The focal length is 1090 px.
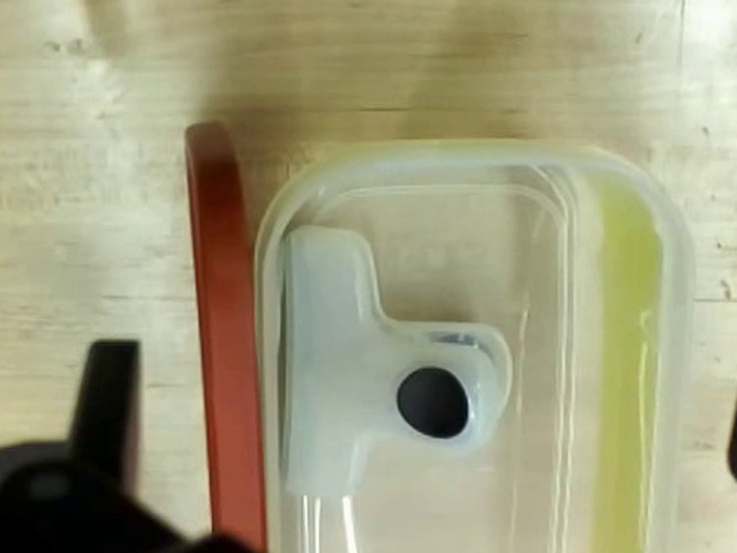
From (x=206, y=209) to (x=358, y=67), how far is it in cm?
11.6

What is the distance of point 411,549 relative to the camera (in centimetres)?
37.8

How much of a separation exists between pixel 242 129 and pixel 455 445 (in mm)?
117

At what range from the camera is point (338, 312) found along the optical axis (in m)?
0.331

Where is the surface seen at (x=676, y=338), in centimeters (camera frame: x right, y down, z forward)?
(9.5, 1.9, 35.1)

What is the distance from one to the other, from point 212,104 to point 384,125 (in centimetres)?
5.4

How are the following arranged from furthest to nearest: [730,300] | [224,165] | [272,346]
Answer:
[730,300], [272,346], [224,165]

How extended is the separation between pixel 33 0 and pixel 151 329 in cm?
11.1

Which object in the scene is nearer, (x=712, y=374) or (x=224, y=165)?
(x=224, y=165)

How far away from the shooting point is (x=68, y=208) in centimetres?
34.1

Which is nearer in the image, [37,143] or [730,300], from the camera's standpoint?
[37,143]

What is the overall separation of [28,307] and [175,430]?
0.065 m

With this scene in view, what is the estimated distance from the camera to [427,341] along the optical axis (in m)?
0.334

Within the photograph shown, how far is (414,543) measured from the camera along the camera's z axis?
37.7cm

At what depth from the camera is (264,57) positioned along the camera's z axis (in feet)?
1.096

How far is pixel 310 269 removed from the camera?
33.2 centimetres

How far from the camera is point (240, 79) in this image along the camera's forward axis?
0.335 metres

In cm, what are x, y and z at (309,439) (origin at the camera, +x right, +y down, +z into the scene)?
(-1.9, 5.1, 34.2)

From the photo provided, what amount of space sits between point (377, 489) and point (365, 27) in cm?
15.3

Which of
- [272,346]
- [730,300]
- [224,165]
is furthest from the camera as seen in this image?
[730,300]

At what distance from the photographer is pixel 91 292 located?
1.145 ft

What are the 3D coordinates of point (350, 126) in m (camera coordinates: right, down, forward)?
(-0.006, -0.047, 0.342)

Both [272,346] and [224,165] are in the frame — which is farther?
[272,346]
